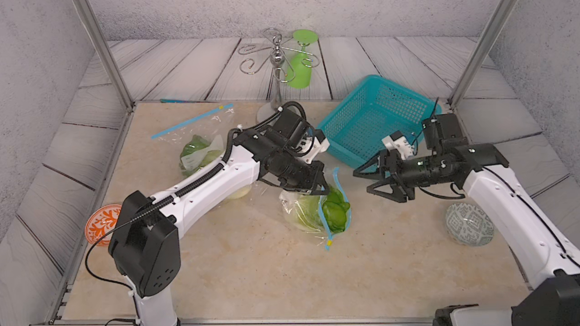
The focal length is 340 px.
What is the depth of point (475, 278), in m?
0.849
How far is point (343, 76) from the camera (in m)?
1.198
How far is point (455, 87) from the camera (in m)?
1.227
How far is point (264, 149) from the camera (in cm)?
59.6
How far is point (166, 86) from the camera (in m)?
1.224
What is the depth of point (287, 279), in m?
0.846
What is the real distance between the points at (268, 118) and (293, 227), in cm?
38.1
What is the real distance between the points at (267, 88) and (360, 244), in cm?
61.1
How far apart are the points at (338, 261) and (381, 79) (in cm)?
63.4
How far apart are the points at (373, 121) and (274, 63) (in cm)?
43.5
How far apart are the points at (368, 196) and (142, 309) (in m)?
0.657
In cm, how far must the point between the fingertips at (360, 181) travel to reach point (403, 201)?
9.6
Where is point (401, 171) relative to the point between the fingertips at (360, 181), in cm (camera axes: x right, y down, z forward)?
6.2, -3.3, -8.0
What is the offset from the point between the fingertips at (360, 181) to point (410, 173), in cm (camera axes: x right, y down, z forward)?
7.6, -3.1, -8.9
